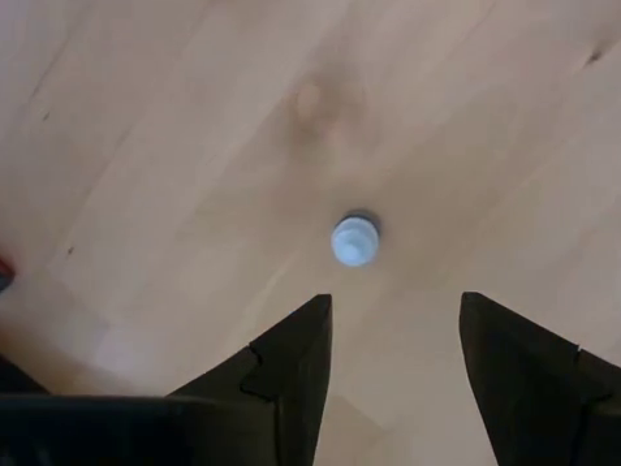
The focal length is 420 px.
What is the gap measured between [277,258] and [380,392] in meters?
0.08

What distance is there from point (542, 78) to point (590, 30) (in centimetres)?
2.5

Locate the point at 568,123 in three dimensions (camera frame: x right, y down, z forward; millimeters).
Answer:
(106, -45, 165)

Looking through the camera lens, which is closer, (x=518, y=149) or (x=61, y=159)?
(x=518, y=149)

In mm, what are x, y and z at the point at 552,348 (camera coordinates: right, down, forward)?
(42, 20, 69)

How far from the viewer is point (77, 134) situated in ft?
0.68

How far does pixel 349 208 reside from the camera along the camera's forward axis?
18.9 cm

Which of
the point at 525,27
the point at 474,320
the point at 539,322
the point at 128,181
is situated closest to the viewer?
the point at 474,320

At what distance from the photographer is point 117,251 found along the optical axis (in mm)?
215

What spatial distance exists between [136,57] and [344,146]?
4.01 inches

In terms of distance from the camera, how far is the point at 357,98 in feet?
0.59

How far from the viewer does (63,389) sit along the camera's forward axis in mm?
236

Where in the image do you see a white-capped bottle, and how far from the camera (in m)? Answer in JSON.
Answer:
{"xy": [357, 242], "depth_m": 0.183}

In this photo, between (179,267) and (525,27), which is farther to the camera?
(179,267)

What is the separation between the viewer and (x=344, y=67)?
0.18m

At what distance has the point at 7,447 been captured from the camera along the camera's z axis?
0.125ft

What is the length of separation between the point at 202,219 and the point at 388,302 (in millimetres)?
96

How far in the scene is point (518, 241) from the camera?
0.18 meters
